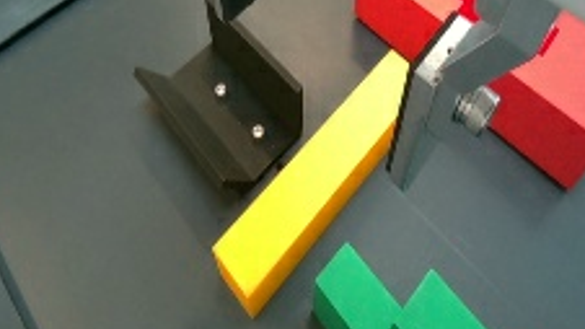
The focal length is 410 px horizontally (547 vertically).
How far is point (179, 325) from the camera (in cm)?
29.0
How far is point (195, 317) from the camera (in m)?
0.292
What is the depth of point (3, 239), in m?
0.318
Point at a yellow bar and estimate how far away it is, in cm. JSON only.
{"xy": [265, 247], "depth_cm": 27.5}
